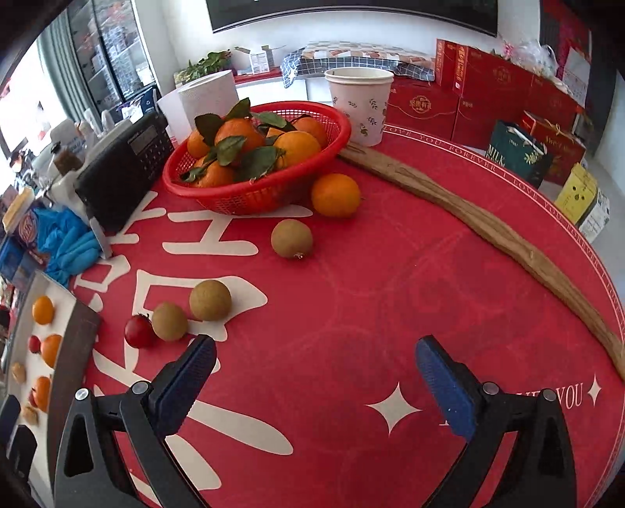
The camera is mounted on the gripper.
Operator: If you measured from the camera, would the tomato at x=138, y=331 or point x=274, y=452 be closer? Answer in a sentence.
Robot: Measured from the camera, the closer of the tomato at x=138, y=331 and point x=274, y=452 is point x=274, y=452.
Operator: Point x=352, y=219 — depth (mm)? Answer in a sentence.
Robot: The range from the camera to point x=352, y=219 is 181 millimetres.
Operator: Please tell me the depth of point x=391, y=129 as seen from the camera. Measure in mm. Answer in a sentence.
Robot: From the viewpoint of this photo, point x=391, y=129 is 266 millimetres away.
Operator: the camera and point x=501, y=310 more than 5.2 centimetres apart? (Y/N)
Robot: Y
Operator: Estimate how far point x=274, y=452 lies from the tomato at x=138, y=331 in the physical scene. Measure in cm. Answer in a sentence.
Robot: The straight-line distance between the tomato at x=138, y=331 and point x=274, y=452 is 11.5 centimetres.
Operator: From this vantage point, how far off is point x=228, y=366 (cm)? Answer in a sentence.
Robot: From the viewpoint of this photo, point x=228, y=366 is 12.8 centimetres away.
